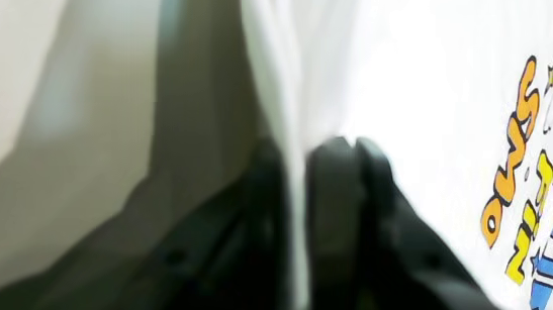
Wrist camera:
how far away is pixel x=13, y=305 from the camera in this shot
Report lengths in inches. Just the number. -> 4.2
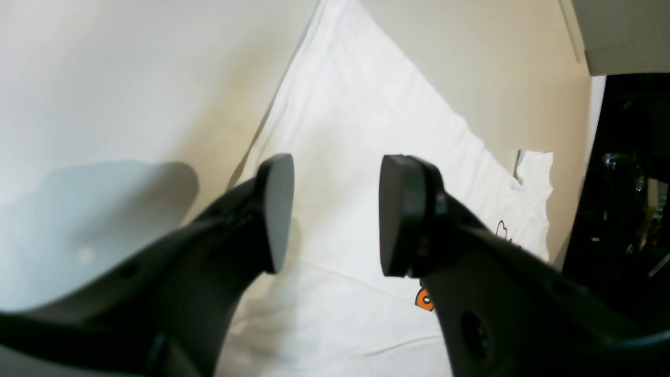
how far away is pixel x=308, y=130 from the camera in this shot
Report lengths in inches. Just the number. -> 9.0
